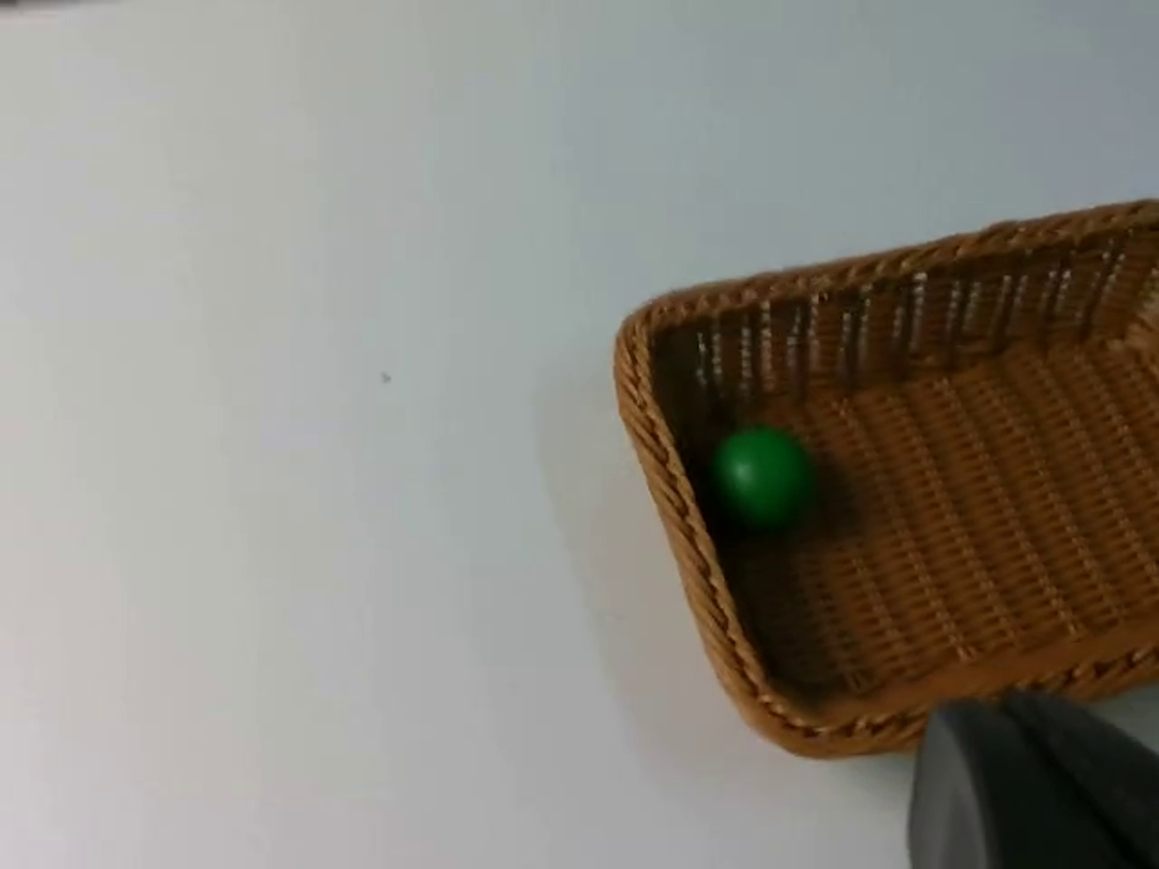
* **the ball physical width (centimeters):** 4.0
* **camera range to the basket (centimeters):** 42.8
